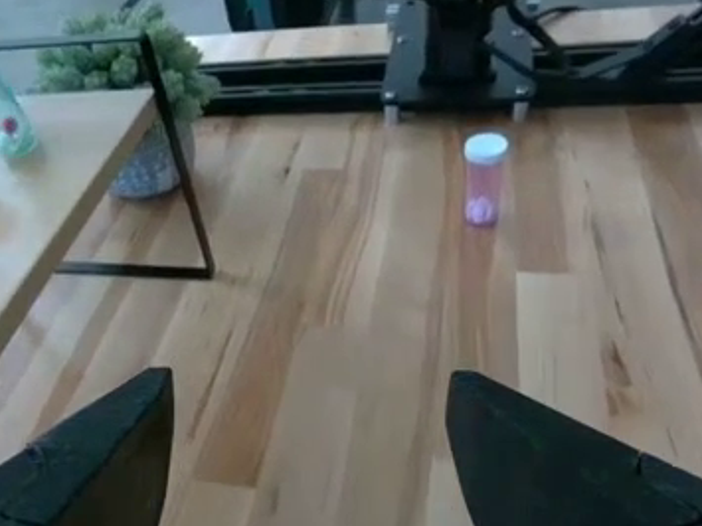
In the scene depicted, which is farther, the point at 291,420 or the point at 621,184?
the point at 621,184

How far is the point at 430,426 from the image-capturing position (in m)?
0.351

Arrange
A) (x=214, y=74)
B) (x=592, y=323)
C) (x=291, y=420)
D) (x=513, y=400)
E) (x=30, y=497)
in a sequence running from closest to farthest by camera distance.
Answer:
(x=30, y=497), (x=513, y=400), (x=291, y=420), (x=592, y=323), (x=214, y=74)

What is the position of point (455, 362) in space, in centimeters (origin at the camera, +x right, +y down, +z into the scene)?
(6.0, 5.8, 38.1)

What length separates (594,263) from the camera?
0.431 metres

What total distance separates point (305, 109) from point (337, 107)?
3.0 cm

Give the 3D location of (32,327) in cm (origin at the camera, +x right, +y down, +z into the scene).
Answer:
(-22.7, 4.6, 43.0)

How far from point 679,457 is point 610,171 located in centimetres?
23.7

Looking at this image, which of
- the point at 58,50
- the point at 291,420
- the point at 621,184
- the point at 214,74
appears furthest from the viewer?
the point at 214,74

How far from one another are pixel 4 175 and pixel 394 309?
24.1cm

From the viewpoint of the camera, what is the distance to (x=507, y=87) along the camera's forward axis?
0.556 metres

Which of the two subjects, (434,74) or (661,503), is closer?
(661,503)

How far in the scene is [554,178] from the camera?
0.498 metres

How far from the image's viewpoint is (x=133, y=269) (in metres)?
0.464

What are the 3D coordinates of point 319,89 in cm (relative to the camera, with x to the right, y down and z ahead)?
(-3.1, -16.1, 60.7)

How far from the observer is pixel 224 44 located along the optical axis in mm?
732

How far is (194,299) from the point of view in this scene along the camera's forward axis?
439mm

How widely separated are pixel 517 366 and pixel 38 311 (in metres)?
0.328

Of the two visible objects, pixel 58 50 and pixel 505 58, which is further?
pixel 505 58

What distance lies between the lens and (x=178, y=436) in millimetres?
356

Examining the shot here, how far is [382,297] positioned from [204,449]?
0.495 ft

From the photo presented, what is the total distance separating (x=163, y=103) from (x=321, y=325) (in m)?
0.166

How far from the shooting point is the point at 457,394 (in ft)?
0.349
